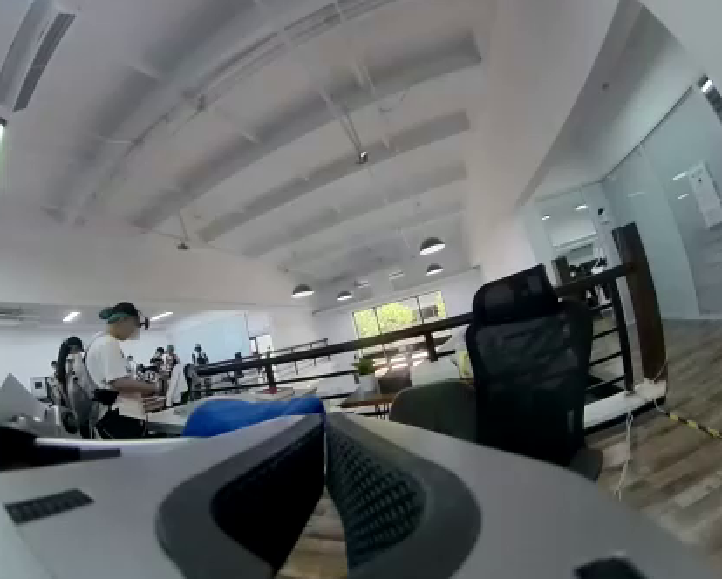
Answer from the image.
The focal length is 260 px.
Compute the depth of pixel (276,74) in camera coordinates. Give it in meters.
about 2.126 m
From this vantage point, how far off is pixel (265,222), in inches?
about 196.3 in
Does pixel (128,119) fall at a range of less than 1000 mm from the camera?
no
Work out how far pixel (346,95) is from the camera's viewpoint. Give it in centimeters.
about 265.3 cm
